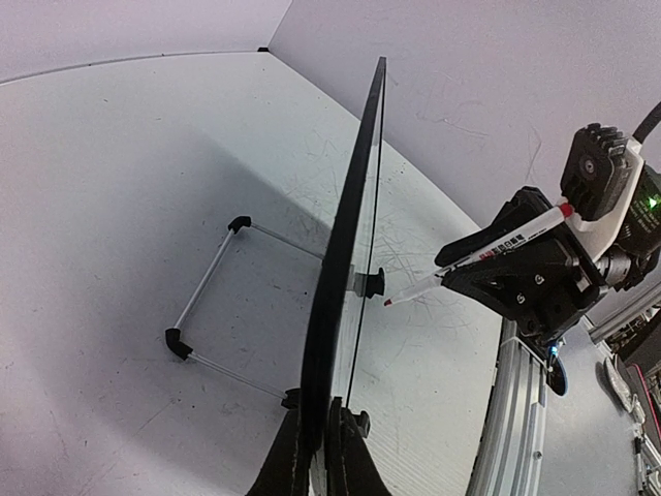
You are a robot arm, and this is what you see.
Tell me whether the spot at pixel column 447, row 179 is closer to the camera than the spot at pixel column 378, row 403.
no
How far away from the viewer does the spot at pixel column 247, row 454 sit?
approx. 8 inches
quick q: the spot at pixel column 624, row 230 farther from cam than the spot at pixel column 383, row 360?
no
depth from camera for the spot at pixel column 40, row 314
approx. 8 inches
